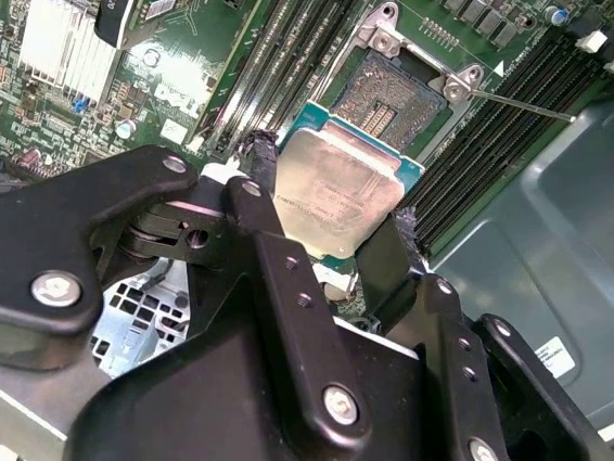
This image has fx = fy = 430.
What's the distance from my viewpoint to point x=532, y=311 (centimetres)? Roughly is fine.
It's 21 centimetres away.
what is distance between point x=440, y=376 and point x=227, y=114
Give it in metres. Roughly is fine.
roughly 0.19 metres
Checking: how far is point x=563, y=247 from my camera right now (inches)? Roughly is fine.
8 inches.
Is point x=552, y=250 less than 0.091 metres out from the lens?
No
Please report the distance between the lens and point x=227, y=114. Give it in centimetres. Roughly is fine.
Around 24 centimetres.
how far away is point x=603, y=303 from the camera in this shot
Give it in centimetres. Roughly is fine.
It's about 18 centimetres away.
